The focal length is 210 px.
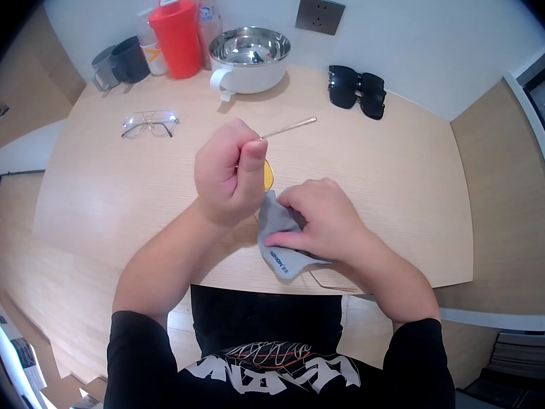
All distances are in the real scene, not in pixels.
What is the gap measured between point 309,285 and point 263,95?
0.368 metres

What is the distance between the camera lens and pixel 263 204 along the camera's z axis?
0.848 feet

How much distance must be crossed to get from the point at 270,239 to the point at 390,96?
460 mm

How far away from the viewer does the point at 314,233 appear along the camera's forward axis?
0.241 metres

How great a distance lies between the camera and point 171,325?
35.45 inches

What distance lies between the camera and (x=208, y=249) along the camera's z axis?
9.27 inches

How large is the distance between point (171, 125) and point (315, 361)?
0.475m

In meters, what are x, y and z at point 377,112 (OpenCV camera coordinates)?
(0.240, -0.217, 0.409)

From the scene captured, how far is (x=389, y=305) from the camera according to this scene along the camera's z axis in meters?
0.256

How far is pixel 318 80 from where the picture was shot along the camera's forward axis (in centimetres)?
42.1

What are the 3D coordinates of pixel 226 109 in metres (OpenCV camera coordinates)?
(-0.091, -0.185, 0.374)

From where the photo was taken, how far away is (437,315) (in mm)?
238

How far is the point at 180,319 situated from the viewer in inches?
36.33

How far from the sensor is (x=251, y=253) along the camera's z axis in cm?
31.3

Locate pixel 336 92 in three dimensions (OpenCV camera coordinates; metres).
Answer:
(0.140, -0.253, 0.406)
